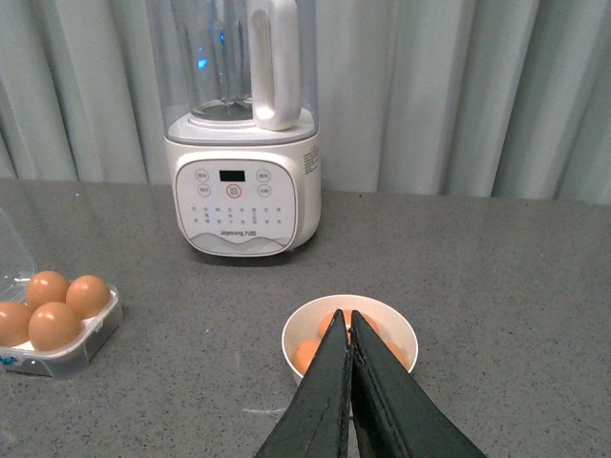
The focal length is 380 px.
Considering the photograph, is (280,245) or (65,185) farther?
(65,185)

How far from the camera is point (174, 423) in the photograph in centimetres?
31.4

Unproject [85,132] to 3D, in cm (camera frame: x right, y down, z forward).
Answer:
(-43.0, -19.9, 73.4)

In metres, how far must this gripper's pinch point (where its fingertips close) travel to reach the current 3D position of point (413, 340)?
0.257

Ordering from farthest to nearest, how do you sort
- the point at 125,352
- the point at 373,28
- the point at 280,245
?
the point at 373,28 → the point at 280,245 → the point at 125,352

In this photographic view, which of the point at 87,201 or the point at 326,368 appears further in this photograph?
the point at 87,201

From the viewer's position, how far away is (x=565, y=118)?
636 millimetres

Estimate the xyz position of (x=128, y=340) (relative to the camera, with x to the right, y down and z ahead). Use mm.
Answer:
(-187, 112, 397)

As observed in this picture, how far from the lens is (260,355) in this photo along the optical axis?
377mm

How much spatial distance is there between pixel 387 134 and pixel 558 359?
18.16 inches

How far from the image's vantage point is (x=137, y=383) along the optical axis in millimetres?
350

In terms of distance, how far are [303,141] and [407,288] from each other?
21.9cm

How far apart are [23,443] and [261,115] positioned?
15.12 inches

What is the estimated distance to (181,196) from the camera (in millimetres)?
460

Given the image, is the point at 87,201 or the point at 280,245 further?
the point at 87,201

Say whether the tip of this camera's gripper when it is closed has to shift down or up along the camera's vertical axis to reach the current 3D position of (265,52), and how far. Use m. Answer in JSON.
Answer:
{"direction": "up", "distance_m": 0.221}

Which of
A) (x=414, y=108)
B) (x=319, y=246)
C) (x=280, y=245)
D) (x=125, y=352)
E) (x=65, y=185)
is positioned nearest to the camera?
(x=125, y=352)

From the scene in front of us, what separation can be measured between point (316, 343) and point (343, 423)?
27.8cm

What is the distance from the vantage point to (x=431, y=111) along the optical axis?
0.657 metres

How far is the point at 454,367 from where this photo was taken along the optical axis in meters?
0.361

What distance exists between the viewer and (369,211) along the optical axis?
25.63 inches

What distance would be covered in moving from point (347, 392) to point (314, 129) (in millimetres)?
428

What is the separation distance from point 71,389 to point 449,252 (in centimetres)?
47.6

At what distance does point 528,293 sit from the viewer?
458mm

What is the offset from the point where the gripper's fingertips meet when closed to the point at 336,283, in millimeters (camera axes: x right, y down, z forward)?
(30, 40, 375)

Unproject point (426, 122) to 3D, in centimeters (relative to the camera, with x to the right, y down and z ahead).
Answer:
(21.1, -19.7, 66.9)

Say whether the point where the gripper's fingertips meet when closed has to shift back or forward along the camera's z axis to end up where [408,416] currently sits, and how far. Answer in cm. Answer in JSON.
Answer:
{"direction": "back", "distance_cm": 3.5}
